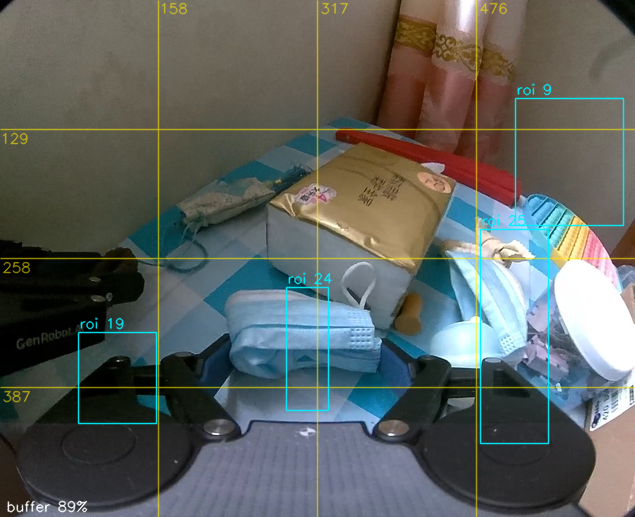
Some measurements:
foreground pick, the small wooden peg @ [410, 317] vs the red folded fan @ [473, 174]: The small wooden peg.
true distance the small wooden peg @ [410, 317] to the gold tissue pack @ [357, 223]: 6.9 centimetres.
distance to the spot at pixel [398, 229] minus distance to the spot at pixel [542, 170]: -58.8 centimetres.
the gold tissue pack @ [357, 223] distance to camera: 15.7 centimetres.
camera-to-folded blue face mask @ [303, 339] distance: 12.7 centimetres.
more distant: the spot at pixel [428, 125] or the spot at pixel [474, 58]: The spot at pixel [428, 125].
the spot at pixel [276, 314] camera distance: 13.4 centimetres.
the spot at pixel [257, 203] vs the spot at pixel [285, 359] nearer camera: The spot at pixel [285, 359].
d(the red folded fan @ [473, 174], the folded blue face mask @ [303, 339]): 33.8 centimetres.
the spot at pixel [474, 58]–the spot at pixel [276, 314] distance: 47.6 centimetres.
